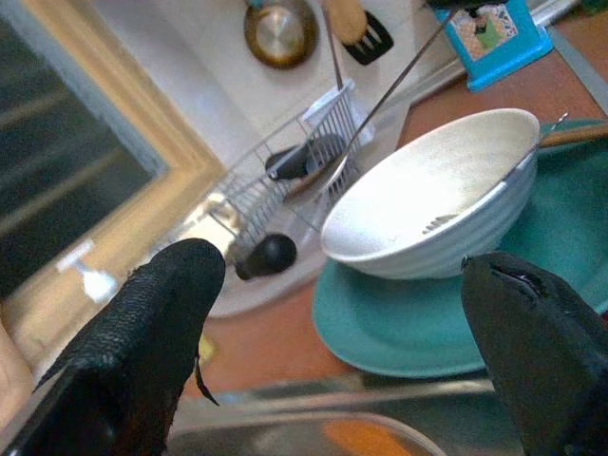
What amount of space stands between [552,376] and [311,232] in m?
0.39

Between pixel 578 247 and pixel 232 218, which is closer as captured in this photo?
pixel 578 247

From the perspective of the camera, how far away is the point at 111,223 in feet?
2.00

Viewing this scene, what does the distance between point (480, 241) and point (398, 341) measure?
0.08m

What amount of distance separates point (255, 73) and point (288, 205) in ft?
1.22

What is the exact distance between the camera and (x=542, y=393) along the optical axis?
6.7 centimetres

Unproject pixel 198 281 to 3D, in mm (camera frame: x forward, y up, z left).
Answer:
(84, -12, 23)

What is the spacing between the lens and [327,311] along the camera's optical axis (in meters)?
0.29

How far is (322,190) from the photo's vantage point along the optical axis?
517mm

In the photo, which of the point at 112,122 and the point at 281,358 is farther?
the point at 112,122

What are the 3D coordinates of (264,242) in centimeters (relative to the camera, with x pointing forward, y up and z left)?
(41.4, -1.6, 4.3)

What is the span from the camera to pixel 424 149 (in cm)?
32.3

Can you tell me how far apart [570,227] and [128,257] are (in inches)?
20.89

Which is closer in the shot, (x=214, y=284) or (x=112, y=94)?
(x=214, y=284)

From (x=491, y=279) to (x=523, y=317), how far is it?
0.01m

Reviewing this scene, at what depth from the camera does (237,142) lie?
814 millimetres

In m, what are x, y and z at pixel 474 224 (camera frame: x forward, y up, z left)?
(0.202, 0.002, -0.090)

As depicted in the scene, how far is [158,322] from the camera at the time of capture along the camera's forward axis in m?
0.07

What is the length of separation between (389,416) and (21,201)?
0.58 meters

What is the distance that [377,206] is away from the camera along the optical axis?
1.091 feet

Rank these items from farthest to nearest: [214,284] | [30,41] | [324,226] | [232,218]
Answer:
[30,41] → [232,218] → [324,226] → [214,284]

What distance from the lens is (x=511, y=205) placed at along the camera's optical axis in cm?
20.9

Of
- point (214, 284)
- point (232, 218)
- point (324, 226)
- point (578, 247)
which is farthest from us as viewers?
point (232, 218)
